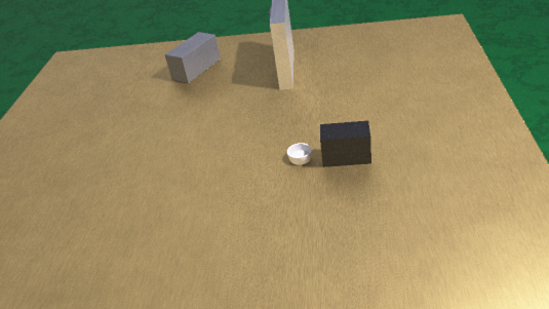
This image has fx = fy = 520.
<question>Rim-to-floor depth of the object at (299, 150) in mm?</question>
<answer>10</answer>
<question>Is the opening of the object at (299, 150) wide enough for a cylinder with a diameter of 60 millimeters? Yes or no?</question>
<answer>no</answer>
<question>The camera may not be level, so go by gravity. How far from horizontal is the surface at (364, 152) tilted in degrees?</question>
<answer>90</answer>
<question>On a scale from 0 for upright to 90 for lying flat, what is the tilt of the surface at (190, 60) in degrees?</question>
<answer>1</answer>
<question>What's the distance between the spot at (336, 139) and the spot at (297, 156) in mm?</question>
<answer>70</answer>
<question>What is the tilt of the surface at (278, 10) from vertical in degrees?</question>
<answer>90</answer>
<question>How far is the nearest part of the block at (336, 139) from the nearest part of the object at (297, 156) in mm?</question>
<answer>14</answer>
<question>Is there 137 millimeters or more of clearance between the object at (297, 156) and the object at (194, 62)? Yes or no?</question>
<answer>yes</answer>
